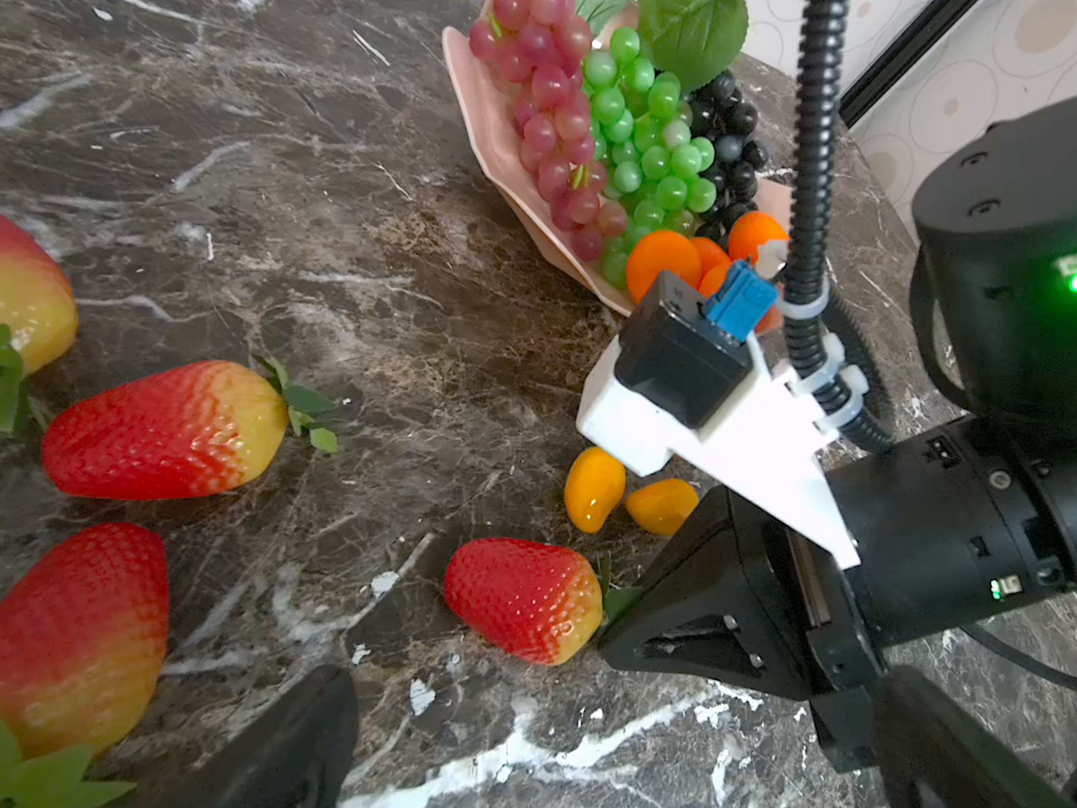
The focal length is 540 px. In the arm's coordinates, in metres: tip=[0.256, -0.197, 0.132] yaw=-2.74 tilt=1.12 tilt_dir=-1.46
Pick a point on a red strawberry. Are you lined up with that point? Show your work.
Red strawberry: at (521, 590)
Where the gripper would land, going straight down: (421, 736)
Offset right in the picture ≈ 0.020 m
Offset up in the picture ≈ 0.042 m
Picture right, in the arm's axes = (cos(yaw), sin(yaw)) = (cos(-2.74), sin(-2.74)) = (-0.920, -0.391)
Picture up, in the arm's axes = (-sin(yaw), cos(yaw)) = (0.391, -0.920)
Move = offset right × picture right + offset up × picture up = 0.020 × (-0.920, -0.391) + 0.042 × (0.391, -0.920) = (-0.002, -0.046) m
New position = tip + move = (0.256, -0.197) + (-0.002, -0.046) = (0.254, -0.243) m
Distance to move = √((-0.002)² + (-0.046)²) = 0.046 m
Lined up (within 0.02 m)? 0.046 ≥ 0.02, so no
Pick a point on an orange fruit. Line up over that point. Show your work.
Orange fruit: at (665, 251)
Where the gripper would land, going straight down: (421, 736)
Offset right in the picture ≈ 0.077 m
Offset up in the picture ≈ 0.209 m
Picture right, in the arm's axes = (cos(yaw), sin(yaw)) = (cos(-2.74), sin(-2.74)) = (-0.920, -0.391)
Picture up, in the arm's axes = (-sin(yaw), cos(yaw)) = (0.391, -0.920)
Move = offset right × picture right + offset up × picture up = 0.077 × (-0.920, -0.391) + 0.209 × (0.391, -0.920) = (0.011, -0.222) m
New position = tip + move = (0.256, -0.197) + (0.011, -0.222) = (0.267, -0.419) m
Distance to move = √(0.011² + (-0.222)²) = 0.222 m
Lined up before the move (within 0.02 m)? 0.222 ≥ 0.02, so no
